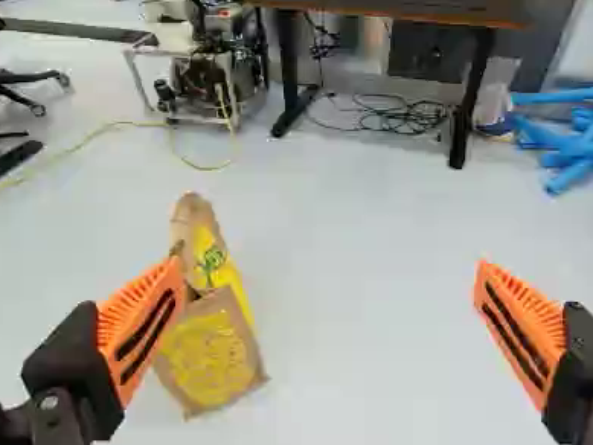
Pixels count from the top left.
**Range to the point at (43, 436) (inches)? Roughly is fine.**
4 in

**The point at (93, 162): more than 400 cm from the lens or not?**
no

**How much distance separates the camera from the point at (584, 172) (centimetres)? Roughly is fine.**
138 cm

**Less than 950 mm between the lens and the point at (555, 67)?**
no

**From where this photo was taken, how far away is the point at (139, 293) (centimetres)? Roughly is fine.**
16 cm

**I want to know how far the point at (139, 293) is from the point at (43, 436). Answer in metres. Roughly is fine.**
0.06 m

